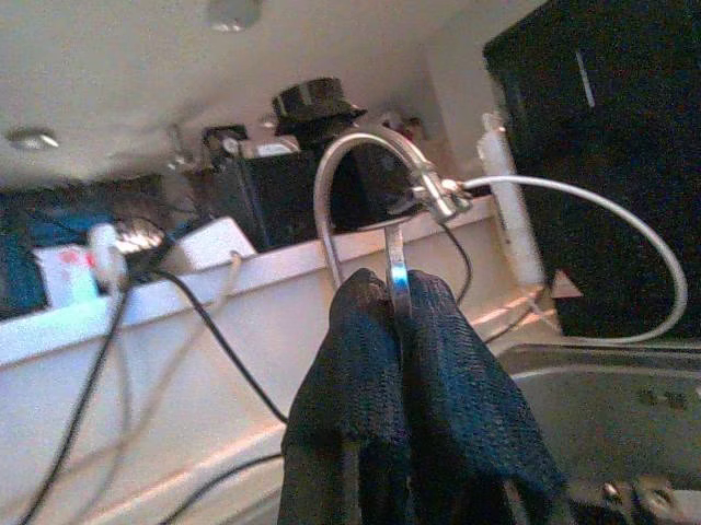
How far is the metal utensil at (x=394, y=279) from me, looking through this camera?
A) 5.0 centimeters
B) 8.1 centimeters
B)
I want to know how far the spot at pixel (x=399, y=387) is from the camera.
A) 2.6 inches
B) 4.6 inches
A)
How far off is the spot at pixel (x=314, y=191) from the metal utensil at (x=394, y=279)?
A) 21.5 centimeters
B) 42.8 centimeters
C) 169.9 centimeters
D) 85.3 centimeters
B)
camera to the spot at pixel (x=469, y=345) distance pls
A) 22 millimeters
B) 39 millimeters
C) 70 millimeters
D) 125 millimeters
C)
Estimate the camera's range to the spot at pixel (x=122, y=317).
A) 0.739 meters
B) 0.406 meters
B)
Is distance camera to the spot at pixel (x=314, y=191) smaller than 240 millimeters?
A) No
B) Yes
A)
